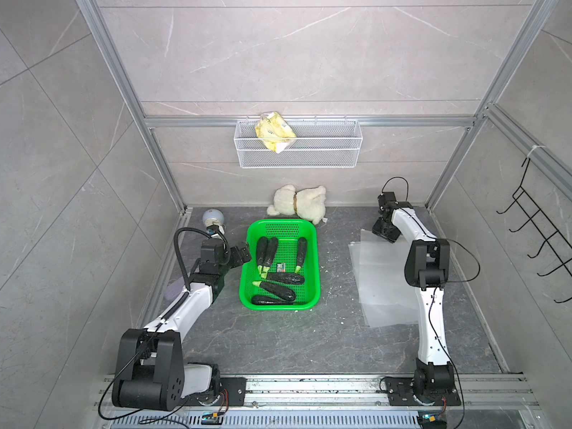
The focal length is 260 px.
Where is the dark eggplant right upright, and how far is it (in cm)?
(302, 242), 103.8 cm
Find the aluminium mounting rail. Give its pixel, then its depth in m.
(482, 397), 0.759 m
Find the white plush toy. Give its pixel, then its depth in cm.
(308, 204), 111.5 cm
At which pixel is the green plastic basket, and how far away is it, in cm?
(289, 233), 109.0 cm
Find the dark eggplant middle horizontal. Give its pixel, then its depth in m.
(292, 278), 0.938 m
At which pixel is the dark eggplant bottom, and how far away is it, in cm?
(257, 300), 89.0 cm
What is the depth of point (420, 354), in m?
0.697
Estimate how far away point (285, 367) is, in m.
0.797
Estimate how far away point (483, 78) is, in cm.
84.8
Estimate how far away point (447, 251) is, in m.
0.678
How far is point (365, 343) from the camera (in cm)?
84.1
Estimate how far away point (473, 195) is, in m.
1.003
